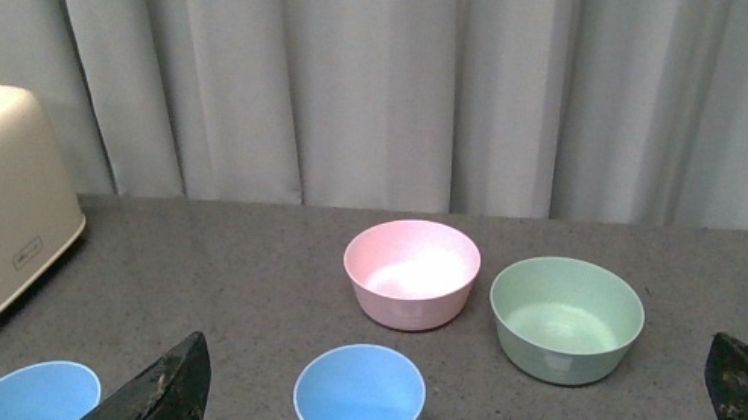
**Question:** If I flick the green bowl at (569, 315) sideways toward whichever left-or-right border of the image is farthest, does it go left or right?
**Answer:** left

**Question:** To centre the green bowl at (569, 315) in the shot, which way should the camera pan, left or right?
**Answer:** right

